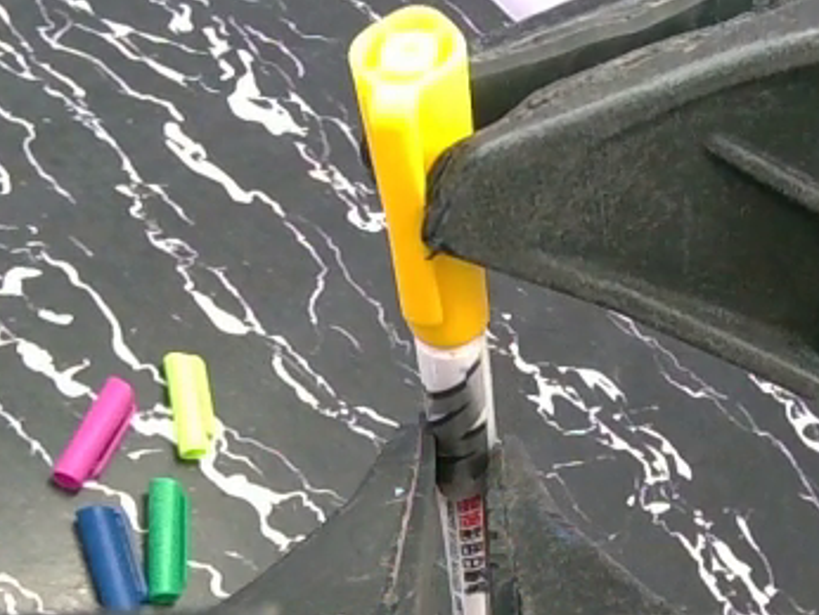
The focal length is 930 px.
Operator: Right or left: which way to slide the gripper toward the magenta cap at (107, 417)?
Robot: left
Operator: What distance separates the green cap at (166, 500) from the camera (cm)? Leave out the unit.
Robot: 32
Operator: The distance from the gripper fingertips to the yellow cap at (408, 62) is what (cm)? Leave out the unit.
Robot: 7
Operator: how far sideways is the green cap at (166, 500) from the tool tip
Report lengths in cm.
Robot: left by 10
